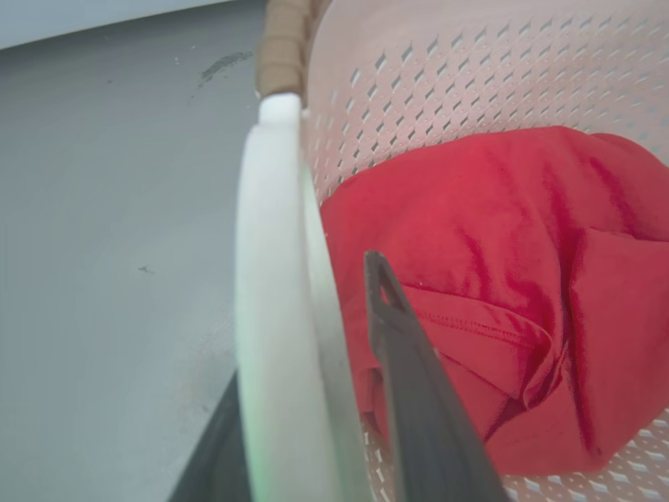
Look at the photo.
<question>Camera-to-surface at 180,26 range?
(1) 21 cm (2) 42 cm</question>
<answer>(2)</answer>
<question>From this vantage point, how far off is the surface at 109,55?
(1) 9 cm (2) 40 cm (3) 5 cm (4) 19 cm</question>
<answer>(2)</answer>
<question>Which one is more in the foreground, the surface at 559,177 or the surface at 26,152?
(1) the surface at 559,177 (2) the surface at 26,152</question>
<answer>(1)</answer>
<question>How far does the camera sit from the surface at 100,168?
(1) 37 cm (2) 310 cm (3) 76 cm (4) 153 cm</question>
<answer>(1)</answer>
<question>what is distance of the surface at 14,162 to the camera
(1) 4 cm (2) 18 cm (3) 36 cm (4) 8 cm</question>
<answer>(3)</answer>
<question>I want to know how far the surface at 100,168 is from the surface at 559,177.
(1) 86 cm (2) 121 cm (3) 61 cm (4) 43 cm</question>
<answer>(4)</answer>
